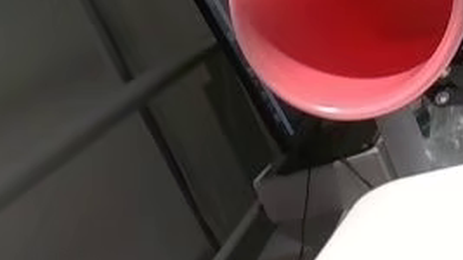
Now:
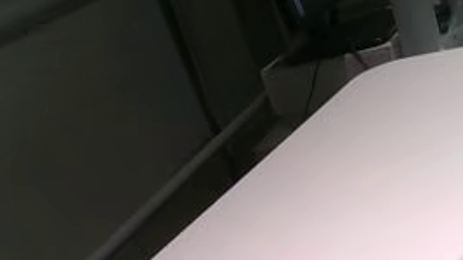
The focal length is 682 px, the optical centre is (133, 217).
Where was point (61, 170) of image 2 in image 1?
out of view
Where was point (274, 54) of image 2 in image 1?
[262, 163]
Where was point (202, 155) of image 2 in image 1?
out of view
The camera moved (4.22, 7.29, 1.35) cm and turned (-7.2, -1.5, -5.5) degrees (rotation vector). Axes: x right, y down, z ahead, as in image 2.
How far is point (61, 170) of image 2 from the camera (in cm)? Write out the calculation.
Same point in image 1: out of view, so can't triangulate
Estimated depth: about 119.7 cm
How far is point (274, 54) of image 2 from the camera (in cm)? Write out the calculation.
Same point in image 1: (262, 163)
Lens distortion: small
Without the rotation = (262, 163) rotated by (7.2, 1.5, 5.5) degrees = (292, 89)
Disparity in y = 89 - 54 = 35 px
Pixels from centre = 89 - 217 = -128 px
Depth = (focal length * move down - pixels from centre * move ahead) / disparity = (682 * 7.29 - (-128) * 1.35) / 35 = (4971.78 - (-172.8)) / 35 = 5144.58 / 35 = 147.0 cm
